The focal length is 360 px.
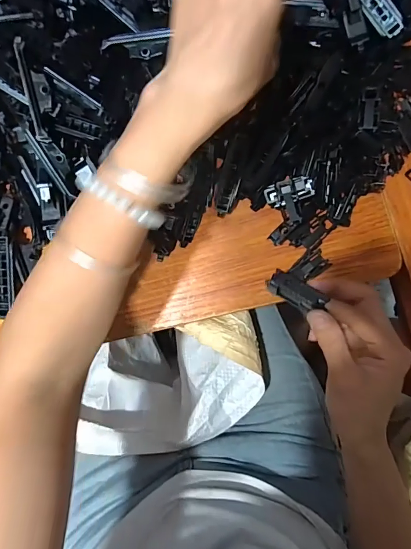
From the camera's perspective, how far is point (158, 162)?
0.724 ft

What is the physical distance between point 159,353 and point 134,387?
0.129 metres

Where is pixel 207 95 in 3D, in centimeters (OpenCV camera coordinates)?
(0.1, -10.8, 21.0)

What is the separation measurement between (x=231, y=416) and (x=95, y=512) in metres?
0.175

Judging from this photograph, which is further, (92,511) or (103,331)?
(92,511)

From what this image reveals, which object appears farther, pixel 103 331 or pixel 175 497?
pixel 175 497

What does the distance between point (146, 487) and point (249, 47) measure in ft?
1.408

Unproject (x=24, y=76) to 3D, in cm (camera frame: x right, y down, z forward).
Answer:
(-14.7, -16.0, 28.6)

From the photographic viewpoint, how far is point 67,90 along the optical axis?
30.4 cm

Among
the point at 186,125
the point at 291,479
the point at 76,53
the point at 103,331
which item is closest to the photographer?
the point at 186,125

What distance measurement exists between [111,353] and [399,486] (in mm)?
361

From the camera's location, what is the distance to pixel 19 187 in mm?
332

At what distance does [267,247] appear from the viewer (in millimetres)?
351

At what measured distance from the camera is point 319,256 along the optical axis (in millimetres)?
347

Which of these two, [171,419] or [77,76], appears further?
[171,419]

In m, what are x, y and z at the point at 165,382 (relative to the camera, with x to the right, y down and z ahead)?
(-0.063, 0.168, 0.603)

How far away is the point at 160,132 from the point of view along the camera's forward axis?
21.8 cm

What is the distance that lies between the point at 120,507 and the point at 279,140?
0.406m

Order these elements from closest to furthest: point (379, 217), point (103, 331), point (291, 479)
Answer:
1. point (103, 331)
2. point (379, 217)
3. point (291, 479)

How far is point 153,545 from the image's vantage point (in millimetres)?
344

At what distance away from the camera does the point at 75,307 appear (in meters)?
0.229

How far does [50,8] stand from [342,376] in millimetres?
382

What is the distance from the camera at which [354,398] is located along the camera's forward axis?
0.262 metres
